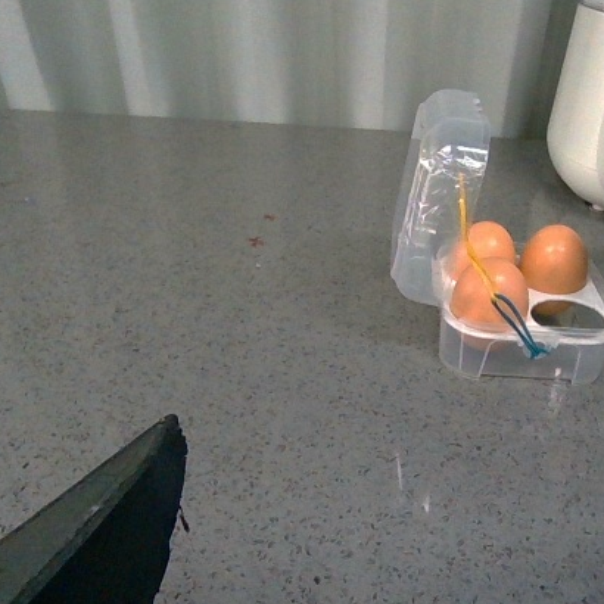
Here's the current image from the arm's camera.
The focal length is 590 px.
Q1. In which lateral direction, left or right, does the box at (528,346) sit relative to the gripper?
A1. The box at (528,346) is positioned to the gripper's right.

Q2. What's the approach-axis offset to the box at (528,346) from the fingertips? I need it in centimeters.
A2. To be level with the box at (528,346), the gripper must still advance 17.9 cm.

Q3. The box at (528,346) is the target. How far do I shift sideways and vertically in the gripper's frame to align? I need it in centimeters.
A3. To line the gripper up with the box at (528,346) in its own frame, it should move 7.3 cm to the right and 9.9 cm down.

